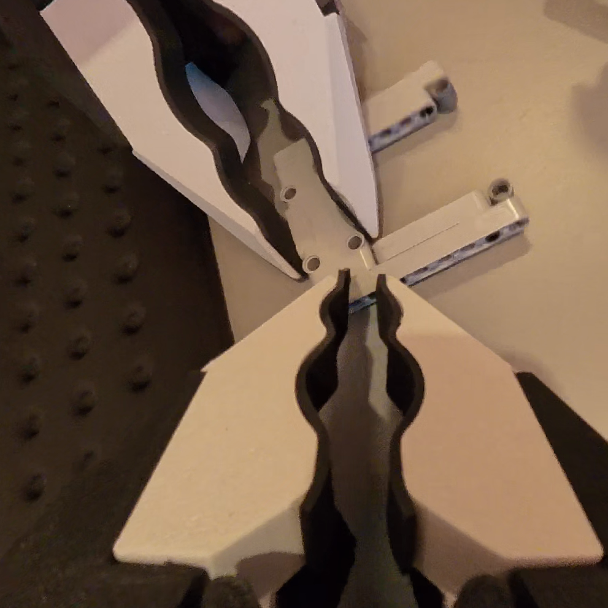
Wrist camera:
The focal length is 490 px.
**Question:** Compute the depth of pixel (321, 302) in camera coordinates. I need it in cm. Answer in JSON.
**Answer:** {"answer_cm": 11.6}

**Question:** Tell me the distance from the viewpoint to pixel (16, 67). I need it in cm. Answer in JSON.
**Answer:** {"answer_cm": 27.5}

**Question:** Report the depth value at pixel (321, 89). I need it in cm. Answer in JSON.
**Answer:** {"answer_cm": 14.1}

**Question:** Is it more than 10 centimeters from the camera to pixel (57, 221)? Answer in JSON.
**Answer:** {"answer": true}

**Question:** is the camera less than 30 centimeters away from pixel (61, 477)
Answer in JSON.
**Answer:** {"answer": true}

